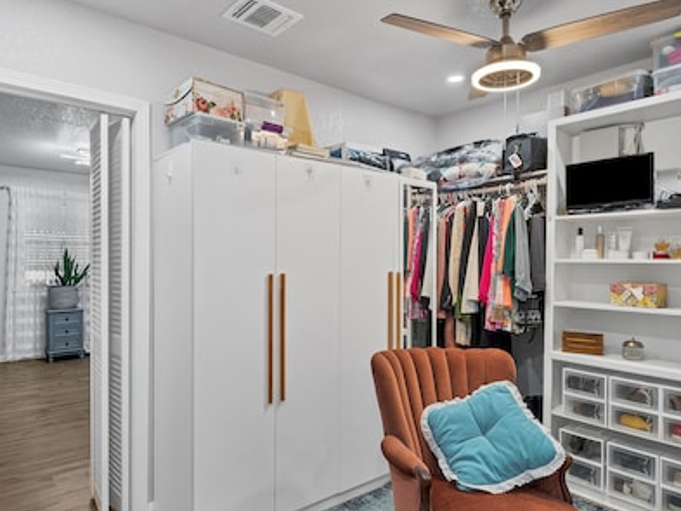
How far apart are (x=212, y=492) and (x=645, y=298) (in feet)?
7.95

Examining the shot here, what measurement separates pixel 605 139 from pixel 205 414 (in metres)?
2.76

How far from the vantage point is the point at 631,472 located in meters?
2.57

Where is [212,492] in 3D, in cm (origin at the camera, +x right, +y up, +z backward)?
(-58, -106, -211)

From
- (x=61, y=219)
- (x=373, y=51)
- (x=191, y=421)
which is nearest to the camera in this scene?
(x=191, y=421)

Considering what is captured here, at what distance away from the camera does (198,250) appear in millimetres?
2098

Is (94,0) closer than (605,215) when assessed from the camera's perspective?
Yes

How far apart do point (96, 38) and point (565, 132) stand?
2684mm

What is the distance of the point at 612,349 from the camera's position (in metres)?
2.96

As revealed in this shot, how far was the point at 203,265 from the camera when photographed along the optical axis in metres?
2.11

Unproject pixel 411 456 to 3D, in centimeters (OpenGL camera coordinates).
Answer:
(25, -71, -170)

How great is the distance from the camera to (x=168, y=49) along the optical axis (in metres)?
2.66

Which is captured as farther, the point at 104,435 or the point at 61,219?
the point at 61,219

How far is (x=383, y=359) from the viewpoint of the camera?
2034mm

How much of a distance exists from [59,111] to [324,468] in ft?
11.4

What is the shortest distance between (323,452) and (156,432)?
0.86 m

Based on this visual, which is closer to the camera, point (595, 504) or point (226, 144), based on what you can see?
point (226, 144)

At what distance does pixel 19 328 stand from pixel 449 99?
6011mm

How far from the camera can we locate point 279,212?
7.74 feet

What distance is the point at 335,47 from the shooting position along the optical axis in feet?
9.44

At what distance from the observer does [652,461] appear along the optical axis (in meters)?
2.50

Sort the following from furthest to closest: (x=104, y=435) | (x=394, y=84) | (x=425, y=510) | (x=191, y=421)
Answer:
1. (x=394, y=84)
2. (x=104, y=435)
3. (x=191, y=421)
4. (x=425, y=510)

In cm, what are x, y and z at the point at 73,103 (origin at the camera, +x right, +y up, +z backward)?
(-130, 74, -234)
